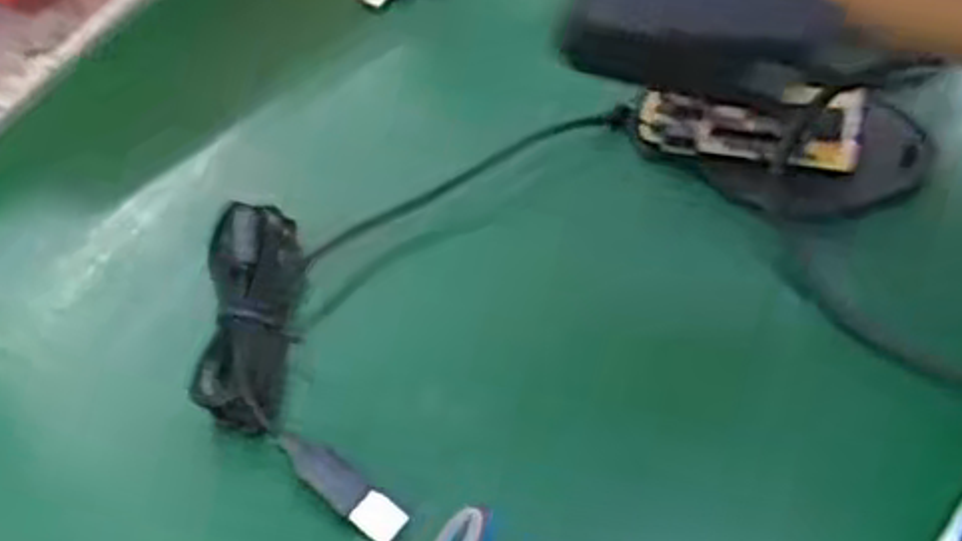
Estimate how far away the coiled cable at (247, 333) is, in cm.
47.5
